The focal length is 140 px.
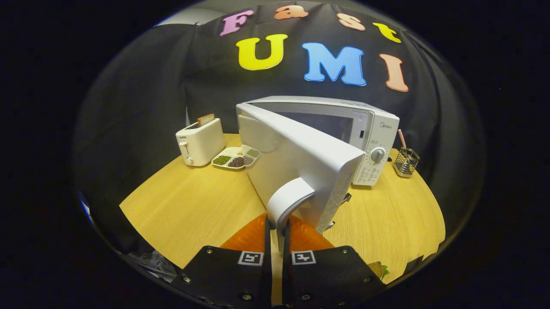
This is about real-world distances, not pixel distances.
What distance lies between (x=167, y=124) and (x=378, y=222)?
1192 millimetres

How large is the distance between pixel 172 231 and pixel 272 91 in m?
0.83

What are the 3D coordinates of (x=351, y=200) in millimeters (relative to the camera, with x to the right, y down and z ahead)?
(186, 119, 313)

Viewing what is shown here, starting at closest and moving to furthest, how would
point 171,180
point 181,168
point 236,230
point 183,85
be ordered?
point 236,230 → point 171,180 → point 181,168 → point 183,85

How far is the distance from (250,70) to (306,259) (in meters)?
0.91

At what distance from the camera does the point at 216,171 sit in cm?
47.0

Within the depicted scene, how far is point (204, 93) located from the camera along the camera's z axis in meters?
0.77

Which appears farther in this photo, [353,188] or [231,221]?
[353,188]

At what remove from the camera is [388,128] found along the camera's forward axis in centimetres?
23.9

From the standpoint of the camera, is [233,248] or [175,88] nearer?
[233,248]

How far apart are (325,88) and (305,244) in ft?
2.51

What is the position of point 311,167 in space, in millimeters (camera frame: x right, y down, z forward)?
(24, 6, 101)

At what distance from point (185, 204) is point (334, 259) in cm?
40.2

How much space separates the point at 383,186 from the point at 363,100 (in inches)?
21.10

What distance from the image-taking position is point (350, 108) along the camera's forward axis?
0.866 ft

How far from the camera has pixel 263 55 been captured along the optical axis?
584 mm

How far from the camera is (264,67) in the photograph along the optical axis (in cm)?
62.8

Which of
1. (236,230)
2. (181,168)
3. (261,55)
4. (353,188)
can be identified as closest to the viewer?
(236,230)

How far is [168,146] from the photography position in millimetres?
757

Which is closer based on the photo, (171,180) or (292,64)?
(171,180)

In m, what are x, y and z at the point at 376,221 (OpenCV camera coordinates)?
(0.228, 0.165, 0.239)

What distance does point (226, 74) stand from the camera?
680mm

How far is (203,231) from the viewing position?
24.5cm
